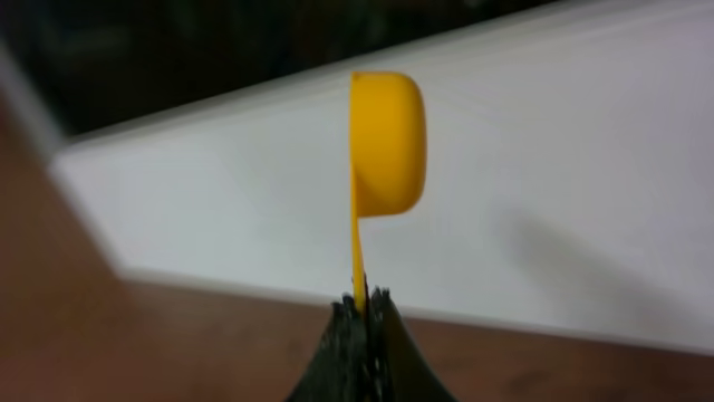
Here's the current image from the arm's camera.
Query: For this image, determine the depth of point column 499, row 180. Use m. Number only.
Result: 0.407
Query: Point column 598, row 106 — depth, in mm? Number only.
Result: 335
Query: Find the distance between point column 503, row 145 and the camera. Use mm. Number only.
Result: 388
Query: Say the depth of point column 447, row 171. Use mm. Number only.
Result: 429
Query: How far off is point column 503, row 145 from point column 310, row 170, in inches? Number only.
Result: 10.2
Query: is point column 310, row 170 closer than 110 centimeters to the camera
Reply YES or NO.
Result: YES.
